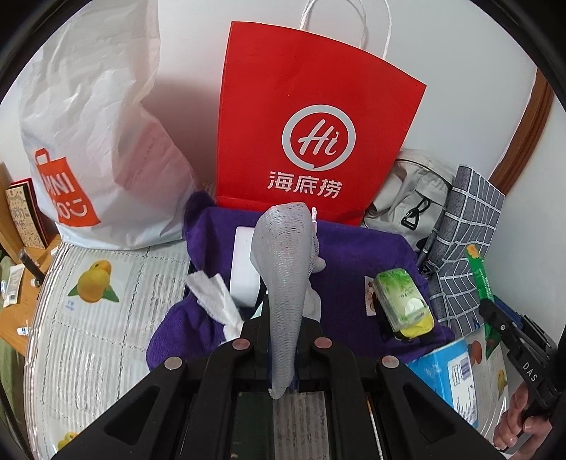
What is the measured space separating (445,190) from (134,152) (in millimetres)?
426

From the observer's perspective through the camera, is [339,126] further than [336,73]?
Yes

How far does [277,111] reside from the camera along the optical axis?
193mm

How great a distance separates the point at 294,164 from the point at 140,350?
275mm

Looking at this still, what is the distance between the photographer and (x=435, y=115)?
0.28 m

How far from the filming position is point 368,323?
0.848 ft

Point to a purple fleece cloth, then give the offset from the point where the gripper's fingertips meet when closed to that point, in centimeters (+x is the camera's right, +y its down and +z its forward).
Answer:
[354, 255], offset (11.6, -2.0, 19.4)

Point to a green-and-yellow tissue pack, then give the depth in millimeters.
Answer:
(403, 301), 221 millimeters

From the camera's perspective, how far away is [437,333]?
0.23 m

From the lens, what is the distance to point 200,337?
19.7 cm

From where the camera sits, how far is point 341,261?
31.3 centimetres

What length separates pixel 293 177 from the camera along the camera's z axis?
0.26 m

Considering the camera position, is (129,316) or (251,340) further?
(129,316)

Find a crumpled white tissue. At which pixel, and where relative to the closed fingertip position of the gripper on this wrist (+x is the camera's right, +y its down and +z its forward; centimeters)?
(216,297), offset (-6.2, 1.6, 7.2)

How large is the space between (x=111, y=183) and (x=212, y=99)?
0.21 metres

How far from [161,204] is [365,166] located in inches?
9.91

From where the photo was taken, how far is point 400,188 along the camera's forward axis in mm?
298

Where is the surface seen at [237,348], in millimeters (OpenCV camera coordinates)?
(-15, 37, 71)

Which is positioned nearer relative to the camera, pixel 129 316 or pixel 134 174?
pixel 134 174

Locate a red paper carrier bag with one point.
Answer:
(311, 117)

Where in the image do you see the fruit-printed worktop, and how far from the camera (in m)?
[106, 318], 0.185 m

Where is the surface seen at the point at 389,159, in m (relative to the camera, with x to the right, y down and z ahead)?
(0.144, -0.112, 0.243)

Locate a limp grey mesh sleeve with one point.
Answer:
(283, 269)
